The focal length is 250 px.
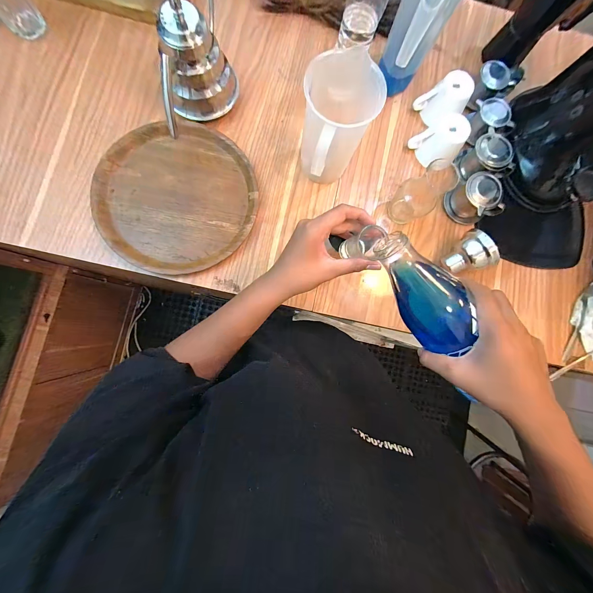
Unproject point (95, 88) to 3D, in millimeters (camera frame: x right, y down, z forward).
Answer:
(-389, -402, 486)

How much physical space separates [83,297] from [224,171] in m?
0.981

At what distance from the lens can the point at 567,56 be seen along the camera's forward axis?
57.3 centimetres

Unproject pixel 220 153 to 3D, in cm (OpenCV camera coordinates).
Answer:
(-14.7, -28.0, 49.0)

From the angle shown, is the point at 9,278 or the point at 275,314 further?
the point at 9,278

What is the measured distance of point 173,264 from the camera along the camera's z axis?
468mm

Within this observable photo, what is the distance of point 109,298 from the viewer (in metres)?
1.207

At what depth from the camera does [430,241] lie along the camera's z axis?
0.525 metres

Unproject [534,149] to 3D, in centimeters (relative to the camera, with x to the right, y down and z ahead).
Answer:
(48.5, -30.0, 51.2)

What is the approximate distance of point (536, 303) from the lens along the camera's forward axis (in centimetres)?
53.3

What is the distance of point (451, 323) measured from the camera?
30.1 centimetres

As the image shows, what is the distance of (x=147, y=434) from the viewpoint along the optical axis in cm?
24.6

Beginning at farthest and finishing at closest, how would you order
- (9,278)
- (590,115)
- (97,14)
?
(9,278)
(97,14)
(590,115)

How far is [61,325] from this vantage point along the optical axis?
98.0cm

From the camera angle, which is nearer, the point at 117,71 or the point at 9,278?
the point at 117,71

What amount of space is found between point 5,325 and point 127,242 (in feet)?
2.538

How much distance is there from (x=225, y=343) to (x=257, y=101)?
498 millimetres

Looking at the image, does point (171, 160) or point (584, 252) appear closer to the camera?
point (171, 160)

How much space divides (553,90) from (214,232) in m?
0.717

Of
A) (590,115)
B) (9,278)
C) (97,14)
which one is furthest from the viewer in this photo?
(9,278)

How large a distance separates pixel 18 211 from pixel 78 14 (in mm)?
405

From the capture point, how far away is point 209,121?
501 mm

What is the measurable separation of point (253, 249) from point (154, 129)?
0.942 ft
